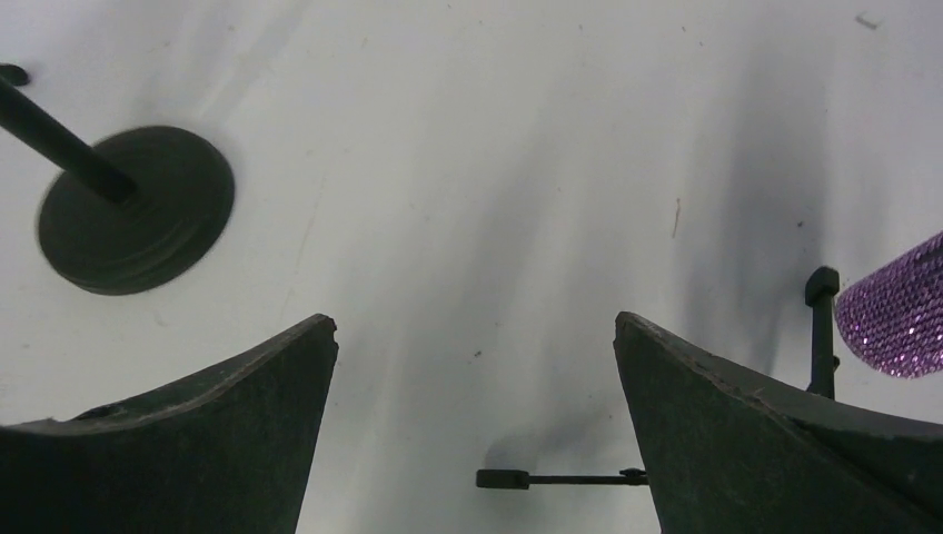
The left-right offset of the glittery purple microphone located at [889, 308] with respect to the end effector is 13.7 cm right.
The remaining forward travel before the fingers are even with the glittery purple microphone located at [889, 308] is 0.8 cm.
